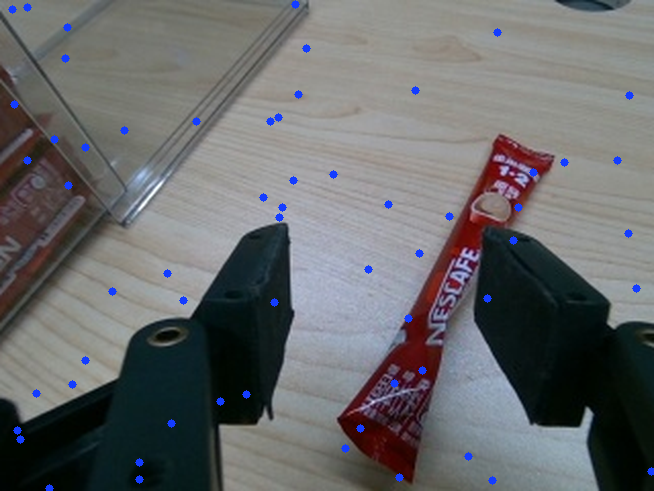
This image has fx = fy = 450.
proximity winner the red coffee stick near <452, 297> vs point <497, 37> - The red coffee stick near <452, 297>
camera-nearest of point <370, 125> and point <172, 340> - Point <172, 340>
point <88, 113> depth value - 24.7 centimetres
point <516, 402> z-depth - 13.9 centimetres
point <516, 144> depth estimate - 19.5 centimetres
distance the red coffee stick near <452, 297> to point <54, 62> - 28.1 centimetres
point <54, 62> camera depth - 28.1 centimetres
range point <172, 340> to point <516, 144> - 17.7 centimetres
